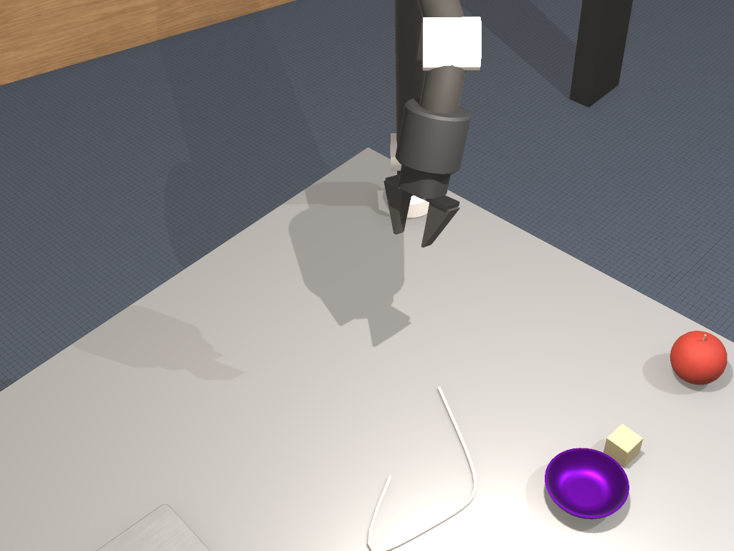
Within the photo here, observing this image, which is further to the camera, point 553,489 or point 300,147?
point 300,147

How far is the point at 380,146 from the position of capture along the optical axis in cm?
290.1

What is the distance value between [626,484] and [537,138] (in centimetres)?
187.8

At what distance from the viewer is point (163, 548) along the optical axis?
3.692ft

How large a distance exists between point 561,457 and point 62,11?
2516mm

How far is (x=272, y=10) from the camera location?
3.494 m

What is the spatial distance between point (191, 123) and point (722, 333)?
1.629 meters

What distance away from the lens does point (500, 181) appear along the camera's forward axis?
2768mm

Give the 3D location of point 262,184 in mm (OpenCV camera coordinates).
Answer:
(-290, -255, 2790)

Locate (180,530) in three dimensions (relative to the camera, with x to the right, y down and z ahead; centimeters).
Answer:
(-21.2, 29.0, 114.1)

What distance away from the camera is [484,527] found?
1.147 metres

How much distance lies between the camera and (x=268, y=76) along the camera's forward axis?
3.188m

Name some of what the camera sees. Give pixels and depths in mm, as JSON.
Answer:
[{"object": "block", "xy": [623, 445], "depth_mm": 1187}]

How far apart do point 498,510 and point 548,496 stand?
6.3 centimetres

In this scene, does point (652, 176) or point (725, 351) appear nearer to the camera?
point (725, 351)

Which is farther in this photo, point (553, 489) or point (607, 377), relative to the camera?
point (607, 377)

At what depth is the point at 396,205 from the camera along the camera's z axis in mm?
1148

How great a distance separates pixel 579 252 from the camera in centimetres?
255.2
